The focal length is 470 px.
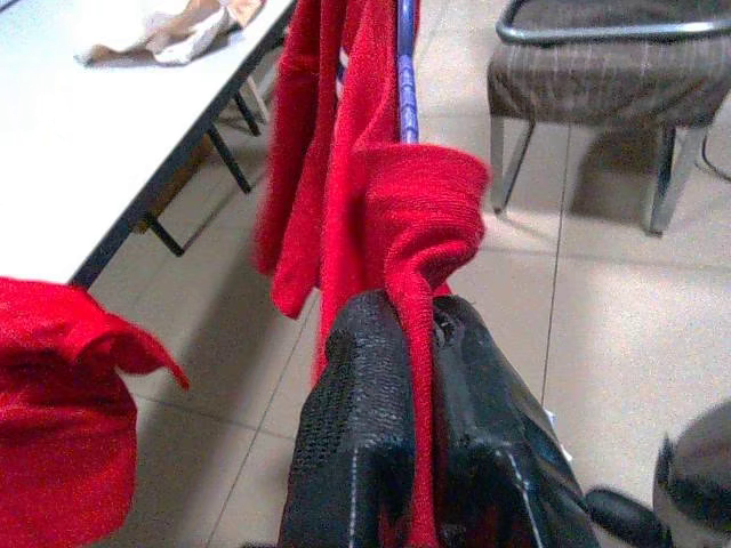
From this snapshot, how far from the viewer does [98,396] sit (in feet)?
1.013

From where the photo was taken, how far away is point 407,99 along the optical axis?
11.5 cm

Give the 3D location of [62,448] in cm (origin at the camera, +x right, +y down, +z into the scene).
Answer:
(-19.2, 10.8, 28.6)

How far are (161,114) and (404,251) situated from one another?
0.431 metres

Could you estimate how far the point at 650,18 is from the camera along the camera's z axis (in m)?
0.826

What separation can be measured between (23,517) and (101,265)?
16.2cm

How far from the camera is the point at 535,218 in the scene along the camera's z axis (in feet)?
3.929

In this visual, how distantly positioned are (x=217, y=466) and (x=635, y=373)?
0.882 metres

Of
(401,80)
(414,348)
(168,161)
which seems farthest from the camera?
(168,161)

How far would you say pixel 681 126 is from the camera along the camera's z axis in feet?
2.834

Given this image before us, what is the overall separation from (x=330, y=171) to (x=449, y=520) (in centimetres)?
9.2

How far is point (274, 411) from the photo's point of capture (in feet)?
3.347

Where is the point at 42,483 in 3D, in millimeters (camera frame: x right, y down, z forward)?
(-197, 125, 277)

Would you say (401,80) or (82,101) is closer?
(401,80)

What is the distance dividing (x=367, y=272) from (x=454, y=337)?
0.043m

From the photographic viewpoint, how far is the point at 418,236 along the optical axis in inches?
3.13

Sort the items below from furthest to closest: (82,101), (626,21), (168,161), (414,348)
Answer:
(626,21) → (82,101) → (168,161) → (414,348)

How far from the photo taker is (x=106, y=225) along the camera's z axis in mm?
338

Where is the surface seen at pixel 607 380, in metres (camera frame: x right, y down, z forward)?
(0.477, 0.210, 0.918)

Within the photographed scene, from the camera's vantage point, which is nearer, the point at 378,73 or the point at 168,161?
the point at 378,73

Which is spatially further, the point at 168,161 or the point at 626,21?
the point at 626,21

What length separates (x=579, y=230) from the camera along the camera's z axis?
1146 mm

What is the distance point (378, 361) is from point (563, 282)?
110.1 cm
